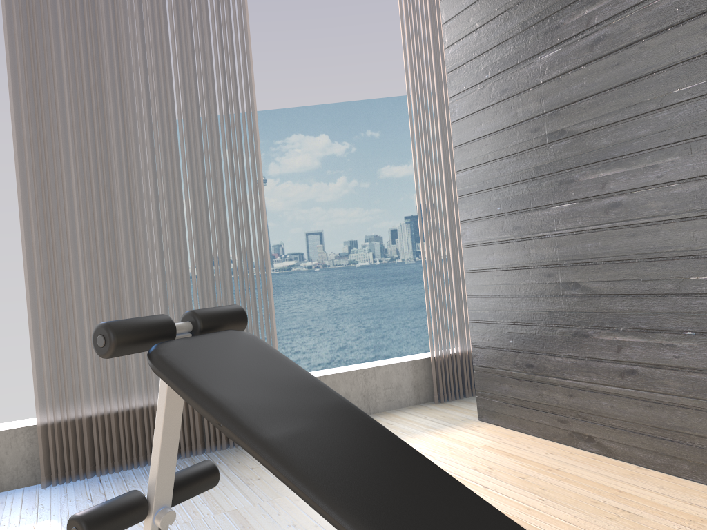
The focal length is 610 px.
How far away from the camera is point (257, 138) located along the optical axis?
10.3 feet

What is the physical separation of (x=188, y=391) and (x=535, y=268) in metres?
1.81

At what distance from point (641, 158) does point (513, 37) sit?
0.87 meters

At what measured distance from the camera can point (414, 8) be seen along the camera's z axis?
360cm

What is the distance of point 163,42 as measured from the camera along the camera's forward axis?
2.95 m

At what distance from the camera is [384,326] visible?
32.3 metres

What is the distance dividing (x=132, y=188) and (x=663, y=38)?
2253 mm

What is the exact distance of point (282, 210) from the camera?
32.7m

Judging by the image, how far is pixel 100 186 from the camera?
110 inches

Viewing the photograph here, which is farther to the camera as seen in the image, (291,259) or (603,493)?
(291,259)

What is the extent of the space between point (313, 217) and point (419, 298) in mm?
7086

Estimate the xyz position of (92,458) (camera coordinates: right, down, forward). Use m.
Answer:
(-1.17, 0.87, 2.74)

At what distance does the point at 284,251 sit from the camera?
32.6m

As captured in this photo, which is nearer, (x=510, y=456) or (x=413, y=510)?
(x=413, y=510)

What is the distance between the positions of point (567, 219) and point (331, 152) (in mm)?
30645

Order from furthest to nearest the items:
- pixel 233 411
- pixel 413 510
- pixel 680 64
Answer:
pixel 680 64
pixel 233 411
pixel 413 510

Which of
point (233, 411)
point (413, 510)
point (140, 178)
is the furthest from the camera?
point (140, 178)

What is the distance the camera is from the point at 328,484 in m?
1.14

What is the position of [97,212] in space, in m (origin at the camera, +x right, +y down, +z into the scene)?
(-1.16, -0.24, 2.78)

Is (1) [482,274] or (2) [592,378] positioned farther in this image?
(1) [482,274]

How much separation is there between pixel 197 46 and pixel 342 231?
2944 centimetres

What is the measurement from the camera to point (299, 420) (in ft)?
4.26

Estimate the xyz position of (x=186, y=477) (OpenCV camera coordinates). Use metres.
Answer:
(-0.46, 0.59, 1.68)
